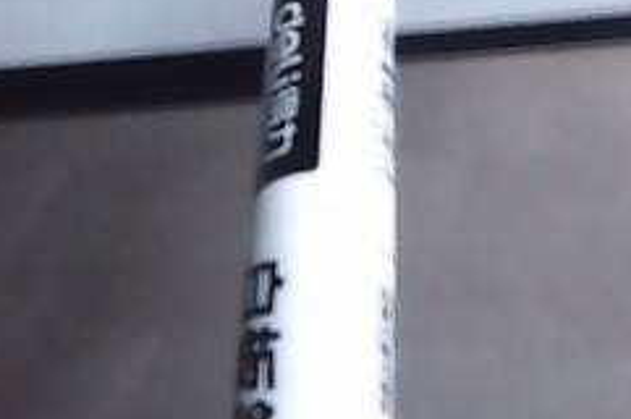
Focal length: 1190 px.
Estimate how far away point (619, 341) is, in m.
1.199
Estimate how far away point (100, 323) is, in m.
1.353
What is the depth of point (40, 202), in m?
1.526
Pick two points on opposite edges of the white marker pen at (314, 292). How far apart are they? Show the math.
Physical size ~ 1.3 cm
Opposite edges: (248, 286), (391, 300)
Size in pixels = sqrt((391 - 248)**2 + (300 - 286)**2) = 144 px
